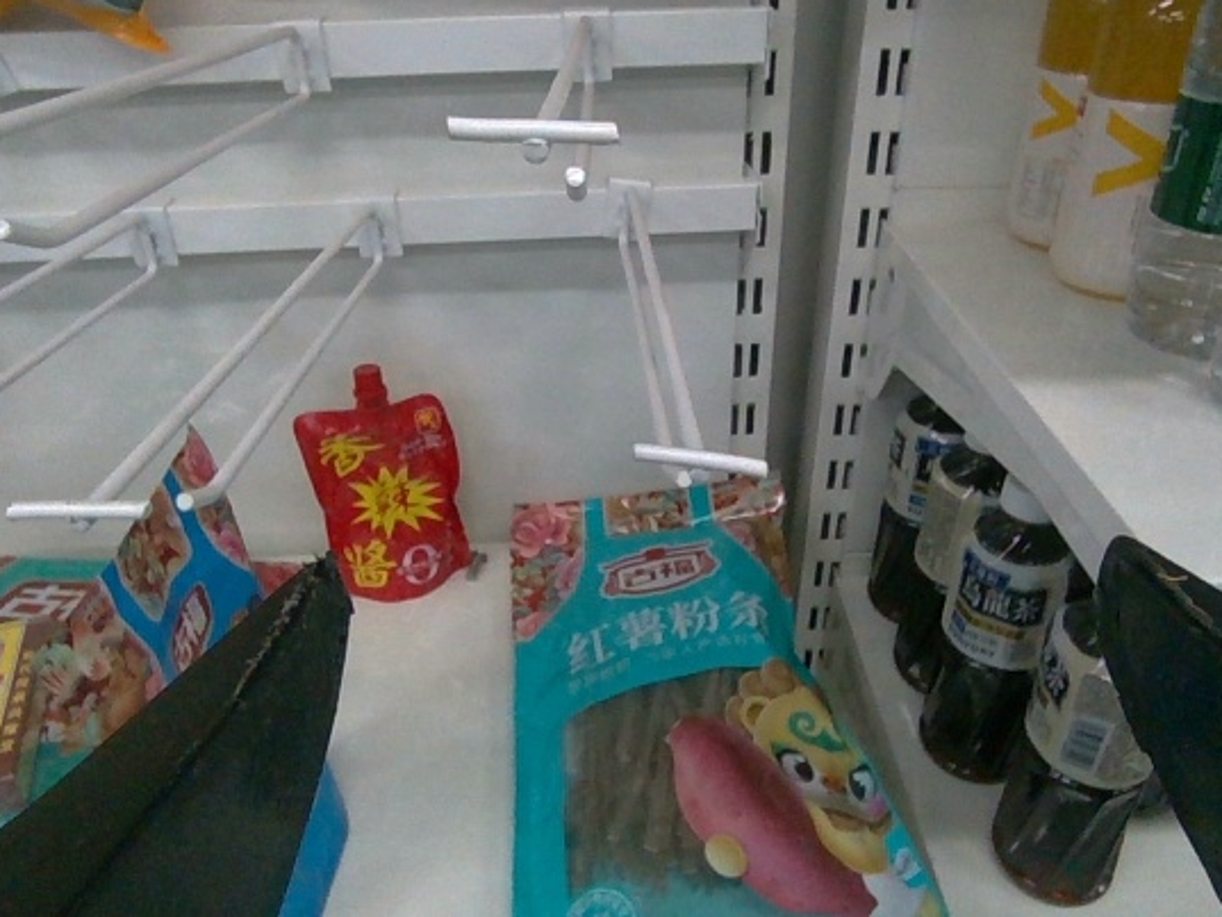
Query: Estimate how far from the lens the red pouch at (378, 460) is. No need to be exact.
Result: 59 centimetres.
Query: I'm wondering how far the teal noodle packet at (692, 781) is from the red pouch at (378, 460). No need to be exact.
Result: 28 centimetres.
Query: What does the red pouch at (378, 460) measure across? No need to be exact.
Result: 9 centimetres.
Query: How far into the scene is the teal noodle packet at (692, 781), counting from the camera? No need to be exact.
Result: 45 centimetres.
